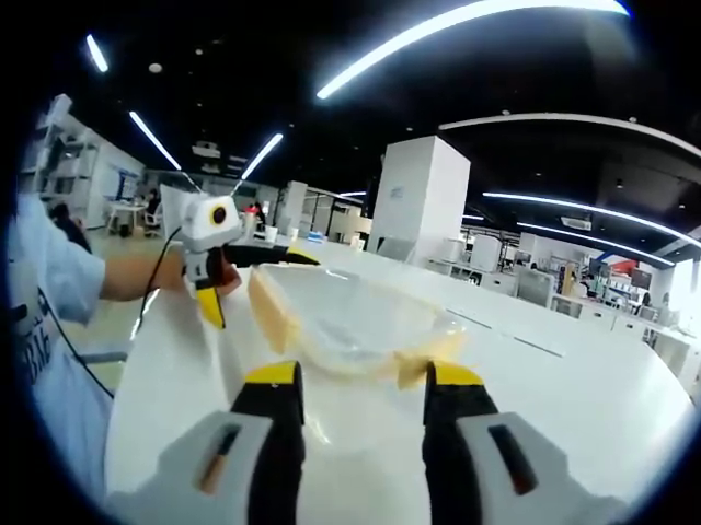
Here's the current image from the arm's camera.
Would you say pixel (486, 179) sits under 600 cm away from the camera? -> Yes
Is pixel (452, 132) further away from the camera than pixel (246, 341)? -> Yes
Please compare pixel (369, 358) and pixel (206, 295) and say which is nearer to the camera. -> Pixel (369, 358)
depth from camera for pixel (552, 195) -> Around 339.8 cm
